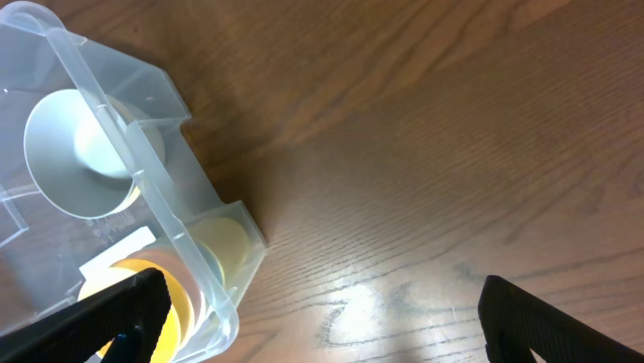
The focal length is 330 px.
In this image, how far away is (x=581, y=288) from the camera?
30.7 centimetres

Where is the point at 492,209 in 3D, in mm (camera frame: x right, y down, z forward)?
(165, 28, 309)

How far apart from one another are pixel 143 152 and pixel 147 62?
0.17 metres

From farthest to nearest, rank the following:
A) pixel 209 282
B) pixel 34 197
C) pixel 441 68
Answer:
1. pixel 34 197
2. pixel 441 68
3. pixel 209 282

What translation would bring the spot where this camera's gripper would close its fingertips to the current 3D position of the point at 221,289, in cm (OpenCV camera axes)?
(-6.9, 4.3, 13.7)

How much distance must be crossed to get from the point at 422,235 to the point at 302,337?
18.0 cm

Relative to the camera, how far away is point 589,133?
0.28 metres

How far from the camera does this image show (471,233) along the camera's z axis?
317 millimetres

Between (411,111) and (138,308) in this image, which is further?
(411,111)

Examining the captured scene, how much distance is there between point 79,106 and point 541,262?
0.47 metres

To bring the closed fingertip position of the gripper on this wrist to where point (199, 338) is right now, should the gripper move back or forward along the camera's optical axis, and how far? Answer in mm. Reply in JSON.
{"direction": "forward", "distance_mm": 140}

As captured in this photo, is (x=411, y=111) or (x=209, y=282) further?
(x=411, y=111)

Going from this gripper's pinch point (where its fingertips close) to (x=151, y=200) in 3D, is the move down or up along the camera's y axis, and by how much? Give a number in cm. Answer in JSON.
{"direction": "up", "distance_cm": 2.1}

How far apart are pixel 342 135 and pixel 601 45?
22.9cm

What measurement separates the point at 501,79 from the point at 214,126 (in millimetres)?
280

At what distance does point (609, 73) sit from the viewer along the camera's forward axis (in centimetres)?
27.2

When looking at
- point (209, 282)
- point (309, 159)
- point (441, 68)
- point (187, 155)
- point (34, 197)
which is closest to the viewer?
point (209, 282)

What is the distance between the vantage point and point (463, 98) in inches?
11.66

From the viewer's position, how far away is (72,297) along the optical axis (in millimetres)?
421

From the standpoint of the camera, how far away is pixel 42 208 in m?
0.40

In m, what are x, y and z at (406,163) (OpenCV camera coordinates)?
(0.084, -0.016, 0.316)

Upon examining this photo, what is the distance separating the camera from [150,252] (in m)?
0.24

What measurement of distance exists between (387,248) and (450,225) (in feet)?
0.21

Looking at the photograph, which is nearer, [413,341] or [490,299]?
[490,299]

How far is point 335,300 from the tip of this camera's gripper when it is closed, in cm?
27.9

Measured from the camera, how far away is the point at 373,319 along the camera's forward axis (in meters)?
0.35

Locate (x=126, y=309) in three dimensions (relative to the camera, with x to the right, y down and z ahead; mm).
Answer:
(-48, 32, 80)
